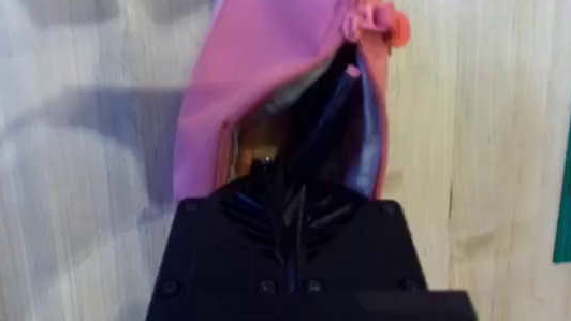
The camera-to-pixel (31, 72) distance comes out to 22 cm.
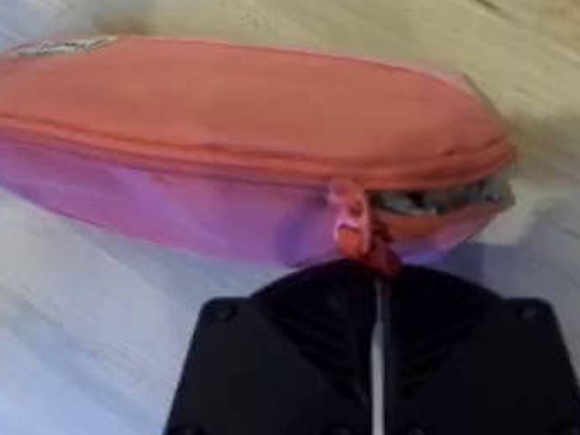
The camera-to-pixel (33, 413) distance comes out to 33 cm.
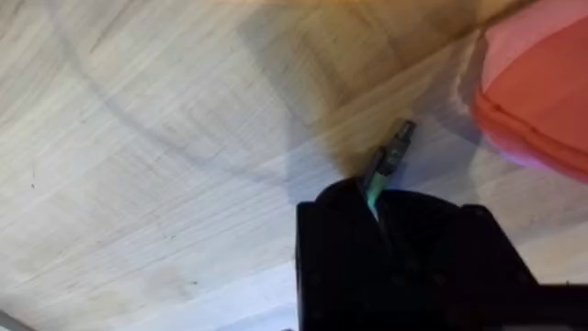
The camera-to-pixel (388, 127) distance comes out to 18 cm.
